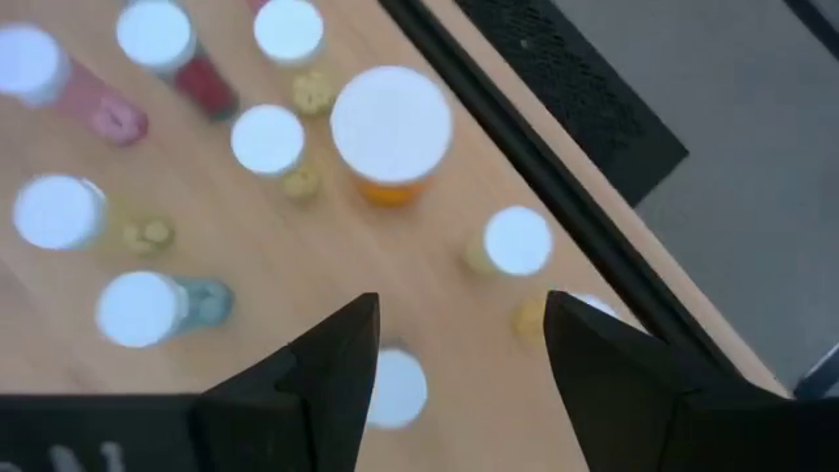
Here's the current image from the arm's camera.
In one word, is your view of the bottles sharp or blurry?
Blurry
Looking at the image, does the larger orange bottle at x=391, y=125 sit to the right of the end effector?
nope
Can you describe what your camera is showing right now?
Two dark gripper fingers are above a light wood-coloured surface holding several small white-capped bottles in different colours, with a dark strip and a grey area at the upper right.
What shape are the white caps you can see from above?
The white caps are round.
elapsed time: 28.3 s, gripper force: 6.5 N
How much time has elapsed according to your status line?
28.3 seconds
